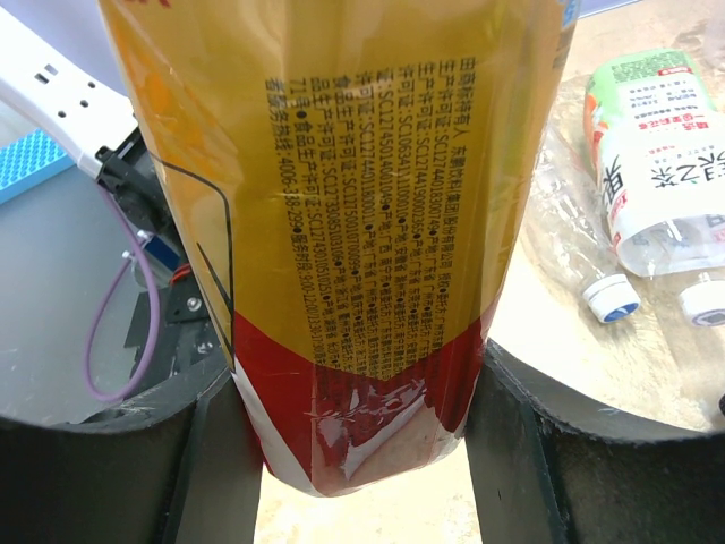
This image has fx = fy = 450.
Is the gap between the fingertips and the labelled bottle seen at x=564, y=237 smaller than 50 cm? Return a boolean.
true

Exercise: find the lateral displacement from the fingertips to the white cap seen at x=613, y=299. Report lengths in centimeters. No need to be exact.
right 17

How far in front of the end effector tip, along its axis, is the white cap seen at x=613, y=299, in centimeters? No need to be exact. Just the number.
10

